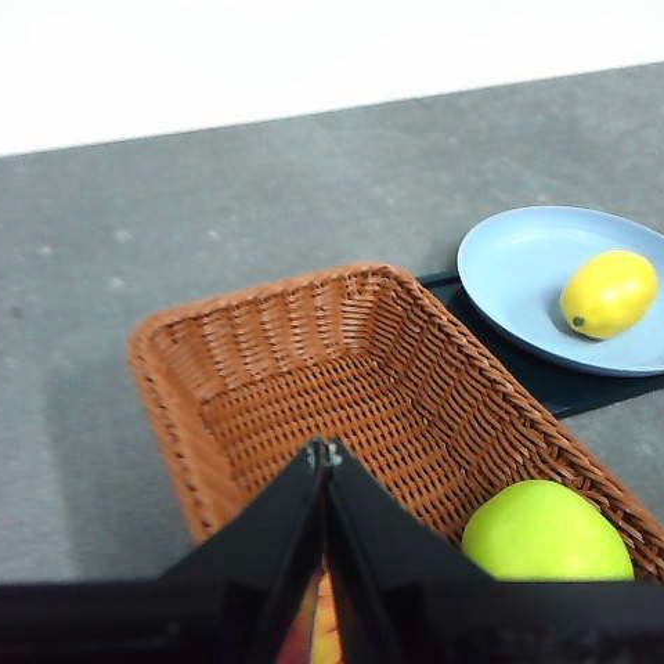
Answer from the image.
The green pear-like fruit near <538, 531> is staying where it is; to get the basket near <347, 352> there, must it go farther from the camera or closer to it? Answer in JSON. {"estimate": "closer"}
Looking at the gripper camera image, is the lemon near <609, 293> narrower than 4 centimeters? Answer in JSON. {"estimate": false}
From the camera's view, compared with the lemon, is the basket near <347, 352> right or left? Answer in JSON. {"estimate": "left"}
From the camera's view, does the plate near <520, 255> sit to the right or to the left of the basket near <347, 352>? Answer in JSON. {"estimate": "right"}
